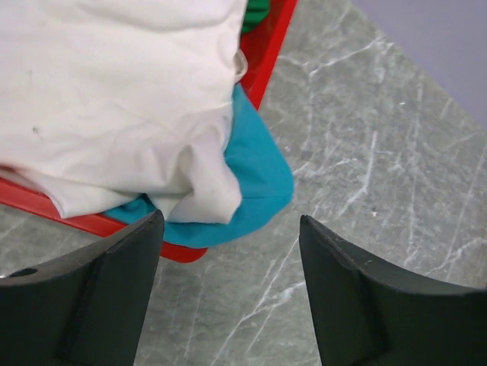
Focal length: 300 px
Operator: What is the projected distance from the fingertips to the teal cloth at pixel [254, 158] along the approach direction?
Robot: Approx. 9.5 centimeters
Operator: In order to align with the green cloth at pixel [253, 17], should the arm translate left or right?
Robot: Right
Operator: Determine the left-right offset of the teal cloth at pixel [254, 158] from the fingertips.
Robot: 1.5 centimeters to the right
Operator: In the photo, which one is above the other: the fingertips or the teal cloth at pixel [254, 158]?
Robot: The teal cloth at pixel [254, 158]
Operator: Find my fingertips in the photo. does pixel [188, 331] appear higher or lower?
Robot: Lower
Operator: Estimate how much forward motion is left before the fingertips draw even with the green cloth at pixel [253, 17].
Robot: Approx. 26.5 centimeters
